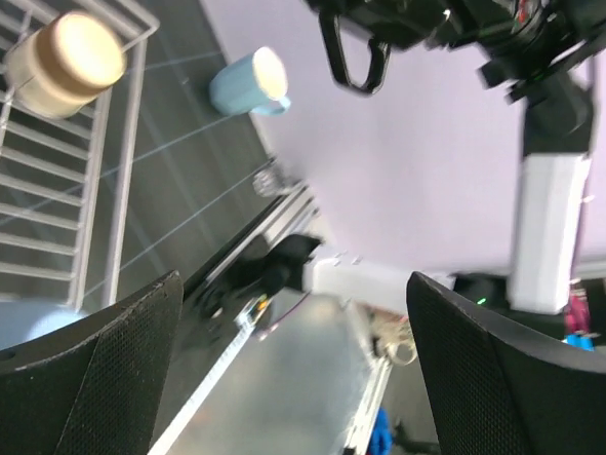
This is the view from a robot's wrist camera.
> What's the range from the camera to the spot at pixel (256, 251)?
A: 458 mm
B: 709 mm
B
> Along the viewing direction, how far away is the spot at pixel (58, 425)?
A: 120 mm
B: 201 mm
C: 337 mm
D: 72 mm
D
> In terms of distance to the camera, which is greater: the spot at pixel (322, 182) or the spot at pixel (205, 91)?
A: the spot at pixel (322, 182)
B: the spot at pixel (205, 91)
A
> What's the distance from my viewpoint to the spot at pixel (290, 400)?
A: 723 mm
B: 1510 mm
C: 166 mm
D: 346 mm
A
> Less than 140 mm between the lens and the spot at pixel (328, 25)?
A: Yes
B: No
B
> Not the pixel distance, the real one: how far is the spot at pixel (322, 182) from the spot at pixel (256, 251)?
A: 511 mm
B: 123 mm
C: 251 mm
D: 60 mm
C
